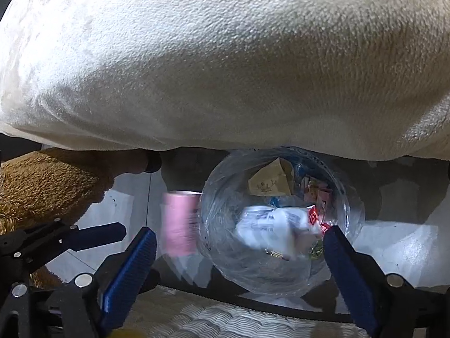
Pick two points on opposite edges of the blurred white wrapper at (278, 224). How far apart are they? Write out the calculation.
True span ≈ 9.9 cm
Edges: (278, 207), (278, 256)
Apparent span = 256 − 207 = 49 px
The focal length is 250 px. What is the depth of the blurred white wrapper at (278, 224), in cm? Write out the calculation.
Distance = focal length × true span ÷ apparent span = 250 × 9.9 ÷ 49 = 50.5 cm
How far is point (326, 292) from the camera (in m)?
0.440
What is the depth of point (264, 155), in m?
0.442
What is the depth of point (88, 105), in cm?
14.3
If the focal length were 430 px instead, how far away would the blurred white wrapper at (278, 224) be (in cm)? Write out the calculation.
Distance = focal length × true span ÷ apparent span = 430 × 9.9 ÷ 49 = 86.9 cm
